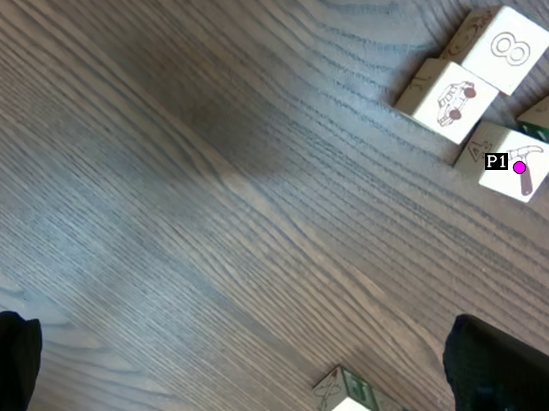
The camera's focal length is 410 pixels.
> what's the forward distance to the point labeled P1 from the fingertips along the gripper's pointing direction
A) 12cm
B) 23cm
A
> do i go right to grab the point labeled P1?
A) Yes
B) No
A
